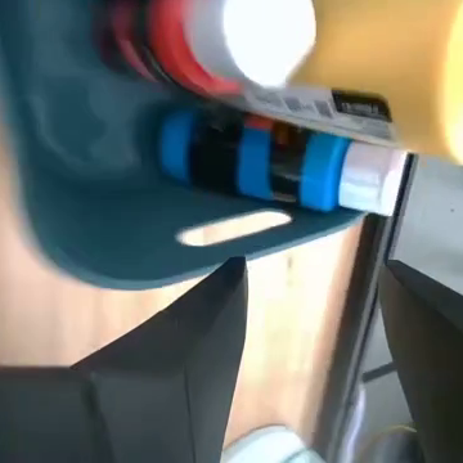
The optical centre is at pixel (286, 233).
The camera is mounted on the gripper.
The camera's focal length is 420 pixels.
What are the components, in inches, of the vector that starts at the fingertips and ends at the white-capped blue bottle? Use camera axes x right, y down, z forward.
[-0.9, -2.0, 2.4]
